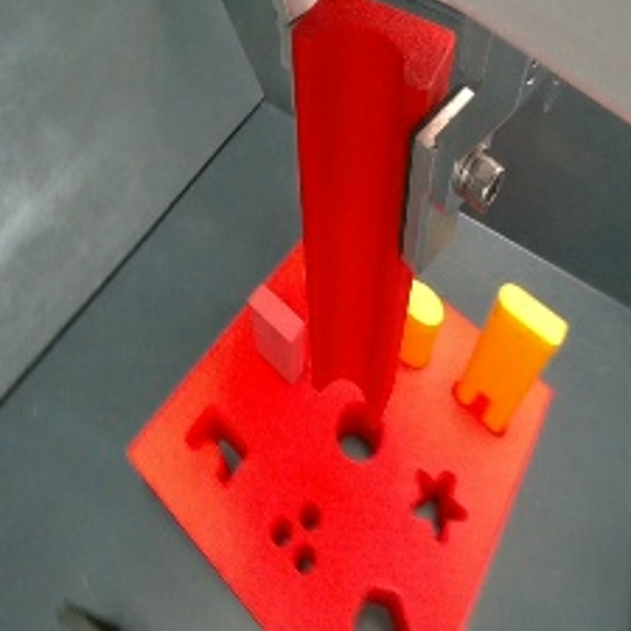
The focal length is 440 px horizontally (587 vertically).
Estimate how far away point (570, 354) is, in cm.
42.6
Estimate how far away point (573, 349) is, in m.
0.429
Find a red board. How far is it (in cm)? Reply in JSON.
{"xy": [304, 531], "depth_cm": 28.9}
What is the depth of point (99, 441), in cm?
35.4
